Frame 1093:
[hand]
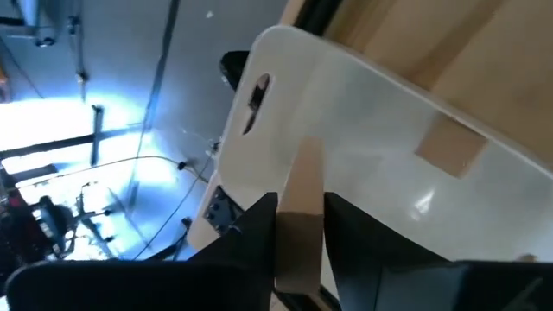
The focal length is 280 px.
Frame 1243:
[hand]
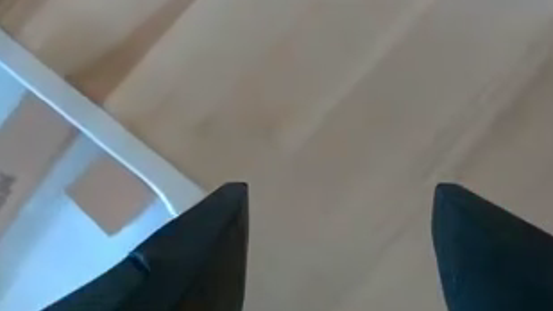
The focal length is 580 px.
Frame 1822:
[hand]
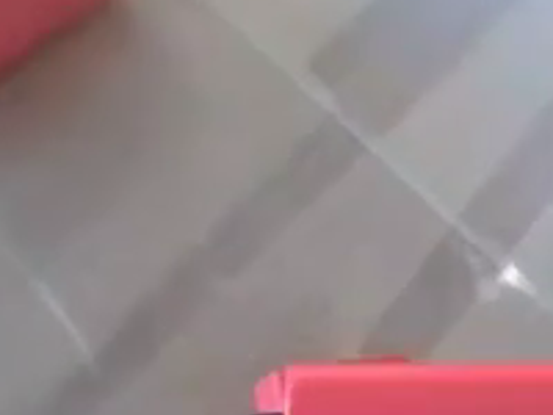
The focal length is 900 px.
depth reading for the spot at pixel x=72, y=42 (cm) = 21
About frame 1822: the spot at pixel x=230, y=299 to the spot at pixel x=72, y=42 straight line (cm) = 7
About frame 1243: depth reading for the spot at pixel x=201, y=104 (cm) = 29
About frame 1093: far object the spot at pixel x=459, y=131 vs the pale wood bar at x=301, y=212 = spot at pixel x=459, y=131
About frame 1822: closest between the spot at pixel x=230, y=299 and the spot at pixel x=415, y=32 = spot at pixel x=230, y=299
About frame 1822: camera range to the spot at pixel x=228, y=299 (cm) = 19
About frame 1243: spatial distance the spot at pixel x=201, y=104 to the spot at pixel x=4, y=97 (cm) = 10
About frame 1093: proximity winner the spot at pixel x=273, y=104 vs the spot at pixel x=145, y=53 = spot at pixel x=273, y=104
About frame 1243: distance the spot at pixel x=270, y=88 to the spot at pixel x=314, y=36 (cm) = 3
